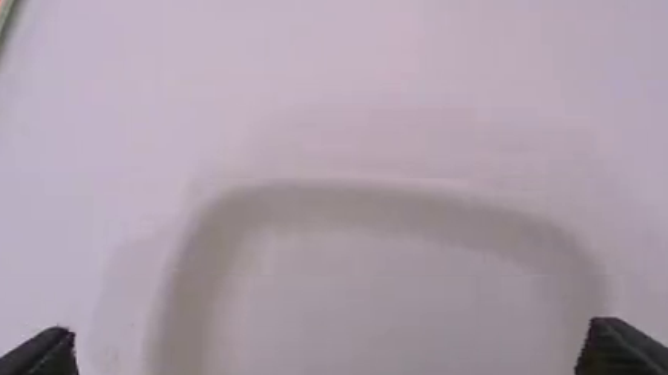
Input: Do we move right or left to line up with the white dish at (373, 329)?
Output: right
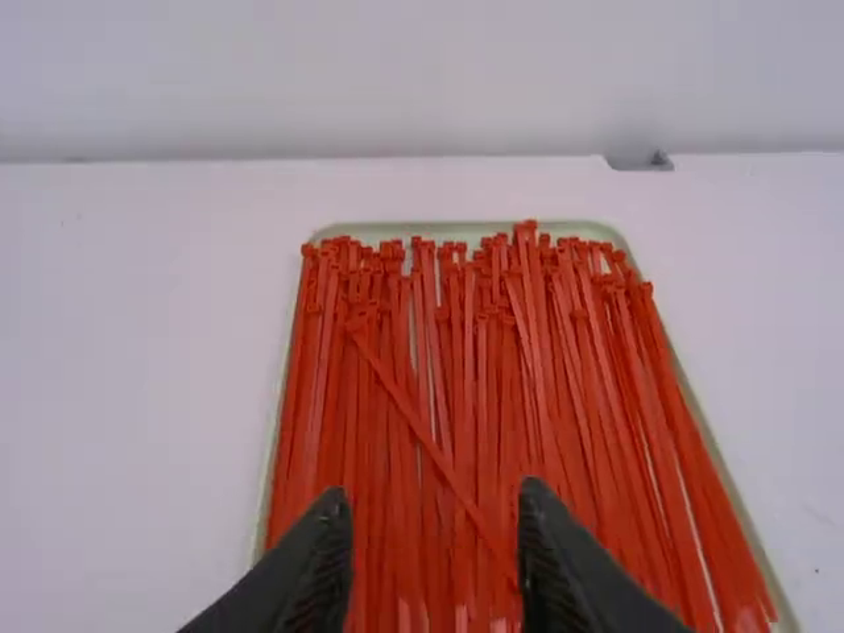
Input: Do we move right or left to line up with the tray at (463, 228)?
Output: right
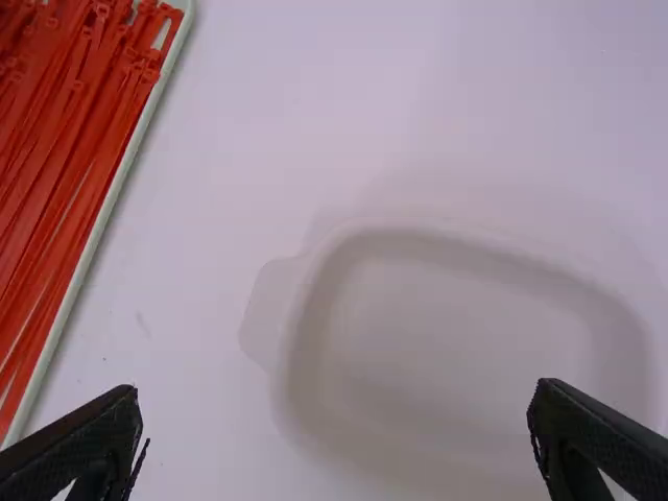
Input: Do we move right or left to line up with the white dish at (449, 346)?
Output: right
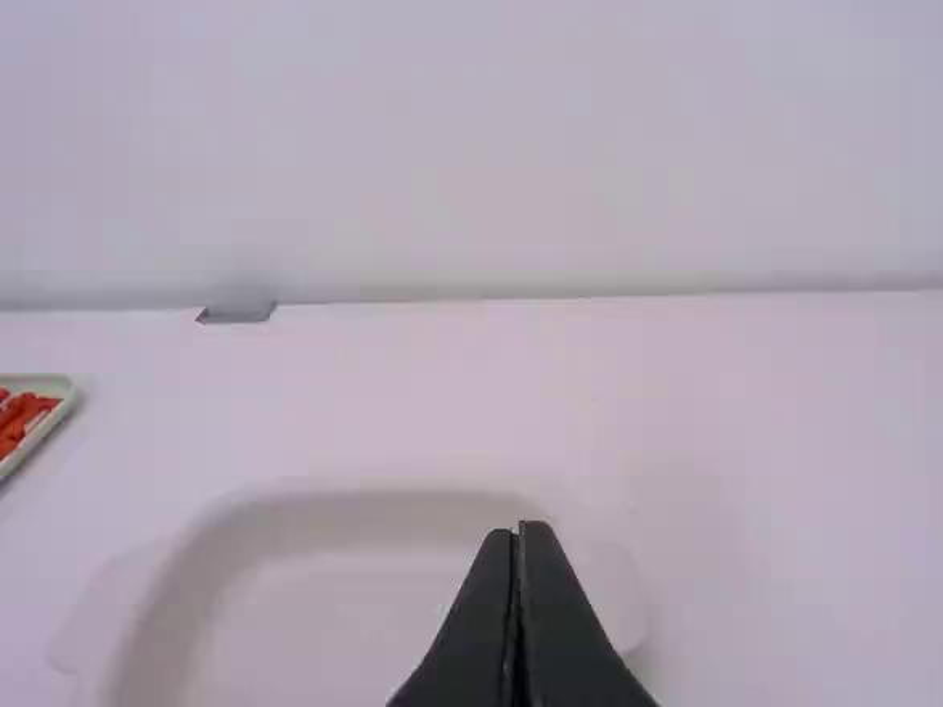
Input: Do we move right or left to line up with the dish at (322, 577)?
Output: left
